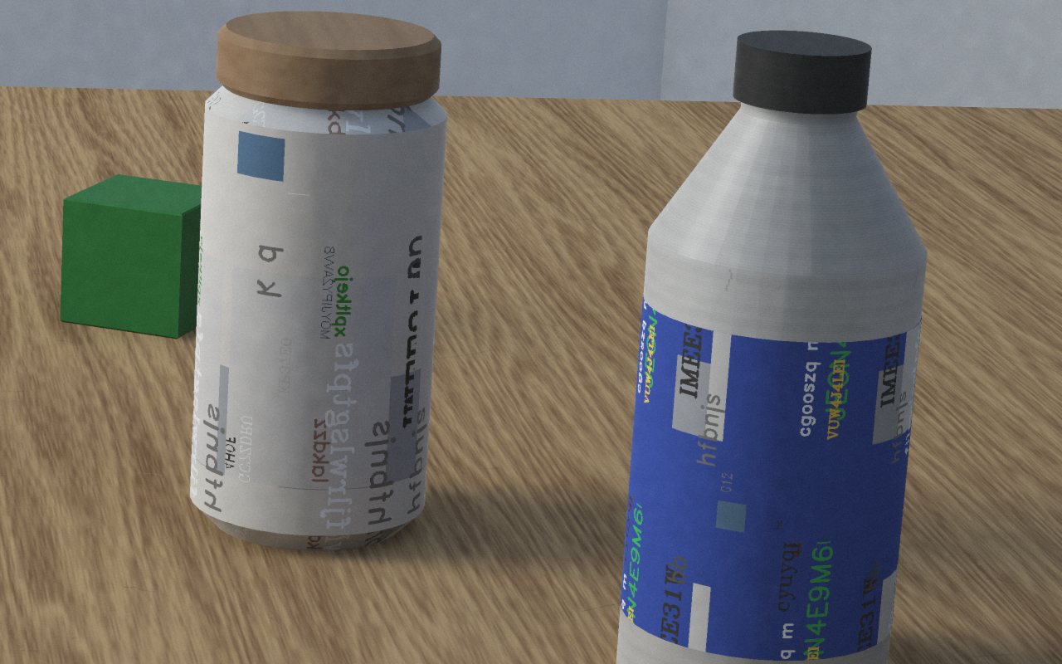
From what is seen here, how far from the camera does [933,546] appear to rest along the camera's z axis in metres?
0.896

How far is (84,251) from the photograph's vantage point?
1.046 m

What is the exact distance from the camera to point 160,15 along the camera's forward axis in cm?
401.0

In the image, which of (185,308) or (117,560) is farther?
(185,308)

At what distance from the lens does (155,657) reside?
2.566 ft

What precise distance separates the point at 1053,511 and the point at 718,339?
216mm

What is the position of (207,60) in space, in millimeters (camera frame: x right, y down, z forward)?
(-387, -325, 4077)

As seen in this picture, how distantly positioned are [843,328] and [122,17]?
3291 mm

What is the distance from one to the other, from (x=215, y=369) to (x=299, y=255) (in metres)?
0.041

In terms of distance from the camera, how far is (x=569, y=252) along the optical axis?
1.183m

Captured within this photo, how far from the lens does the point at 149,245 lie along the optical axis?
1.039m

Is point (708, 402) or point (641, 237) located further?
point (641, 237)

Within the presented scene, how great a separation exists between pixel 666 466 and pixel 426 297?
4.57 inches

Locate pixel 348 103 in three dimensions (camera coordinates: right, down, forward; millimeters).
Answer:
(-44, -56, 828)

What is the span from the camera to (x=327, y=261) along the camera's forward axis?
836mm

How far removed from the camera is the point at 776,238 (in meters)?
0.743

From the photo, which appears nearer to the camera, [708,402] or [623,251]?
[708,402]
